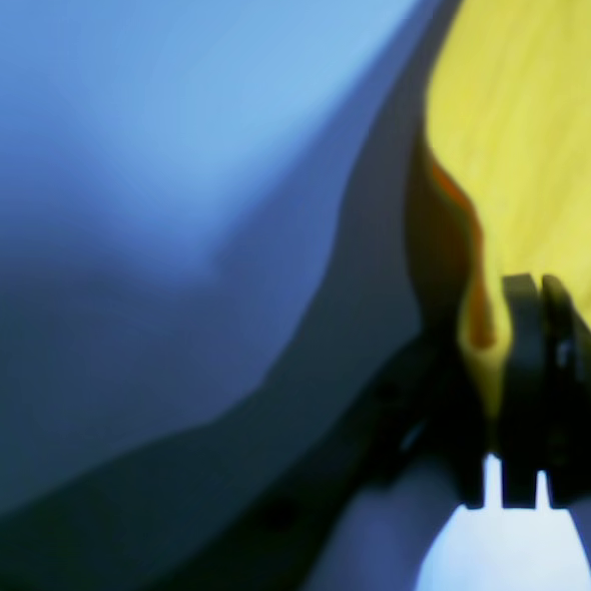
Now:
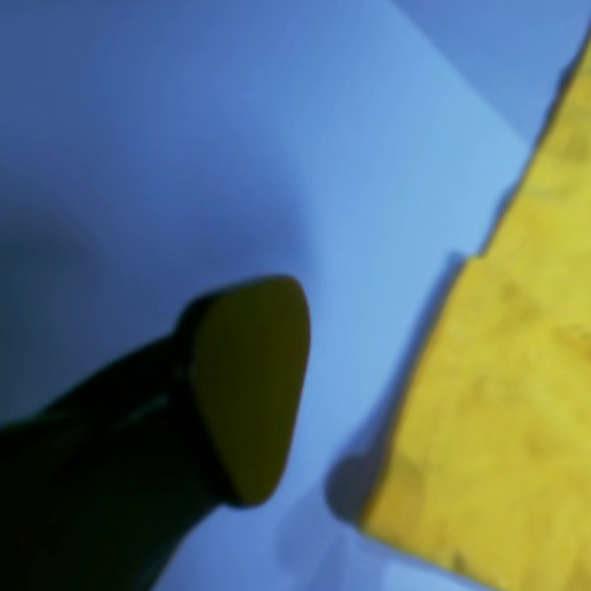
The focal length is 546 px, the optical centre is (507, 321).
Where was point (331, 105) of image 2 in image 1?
out of view
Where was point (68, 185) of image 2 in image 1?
out of view
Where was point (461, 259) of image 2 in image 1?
out of view
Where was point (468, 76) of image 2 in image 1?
out of view
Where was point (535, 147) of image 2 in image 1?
out of view
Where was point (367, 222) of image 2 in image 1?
out of view
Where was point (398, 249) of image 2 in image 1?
out of view
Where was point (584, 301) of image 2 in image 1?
out of view
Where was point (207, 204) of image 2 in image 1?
out of view
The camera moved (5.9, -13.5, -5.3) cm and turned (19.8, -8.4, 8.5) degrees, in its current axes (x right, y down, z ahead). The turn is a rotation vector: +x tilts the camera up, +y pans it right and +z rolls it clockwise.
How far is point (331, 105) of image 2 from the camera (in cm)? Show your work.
Match in image 1: out of view, so can't triangulate
Depth by eye ≈ 28.8 cm
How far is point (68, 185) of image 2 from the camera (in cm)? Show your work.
Match in image 1: out of view, so can't triangulate
Depth by eye ≈ 23.6 cm
